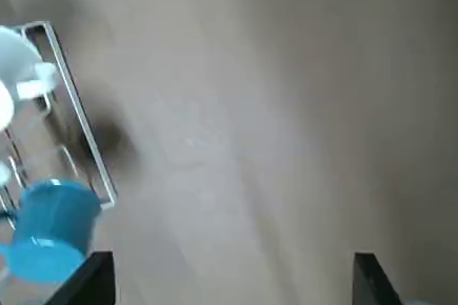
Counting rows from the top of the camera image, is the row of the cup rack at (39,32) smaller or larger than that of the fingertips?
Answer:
Smaller.
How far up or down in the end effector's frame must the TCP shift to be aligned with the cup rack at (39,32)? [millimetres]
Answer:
119 mm up.
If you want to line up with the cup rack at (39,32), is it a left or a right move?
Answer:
Left.
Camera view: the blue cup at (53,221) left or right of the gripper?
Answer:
Left.
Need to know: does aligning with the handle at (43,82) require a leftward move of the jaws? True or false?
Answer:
True.
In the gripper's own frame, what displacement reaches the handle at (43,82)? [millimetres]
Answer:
172 mm left / 65 mm up / 188 mm forward.
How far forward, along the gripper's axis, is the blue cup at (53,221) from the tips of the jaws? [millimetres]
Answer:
About 194 mm.
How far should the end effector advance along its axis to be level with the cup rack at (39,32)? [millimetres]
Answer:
About 311 mm.
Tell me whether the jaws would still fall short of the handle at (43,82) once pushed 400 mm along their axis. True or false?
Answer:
False.
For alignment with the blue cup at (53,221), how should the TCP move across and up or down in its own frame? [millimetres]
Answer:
175 mm left / 57 mm down.
